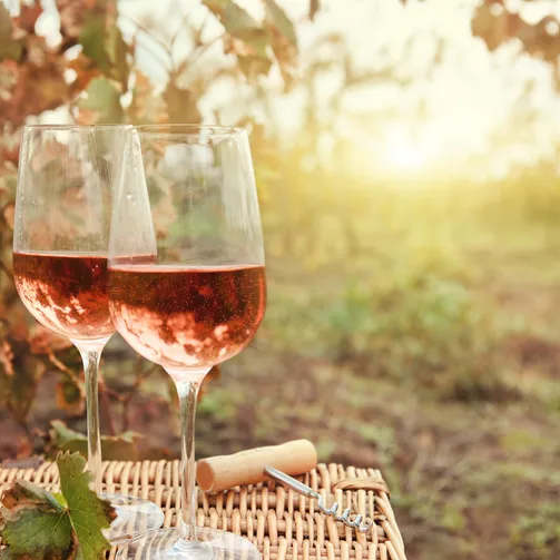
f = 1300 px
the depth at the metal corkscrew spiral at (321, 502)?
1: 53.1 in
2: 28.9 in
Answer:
2
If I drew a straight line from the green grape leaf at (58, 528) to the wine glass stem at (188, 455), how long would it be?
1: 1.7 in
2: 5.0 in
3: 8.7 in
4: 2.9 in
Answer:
4
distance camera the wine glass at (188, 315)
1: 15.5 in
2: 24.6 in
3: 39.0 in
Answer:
2
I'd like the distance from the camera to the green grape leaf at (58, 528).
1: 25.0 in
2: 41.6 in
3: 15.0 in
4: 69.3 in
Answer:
1
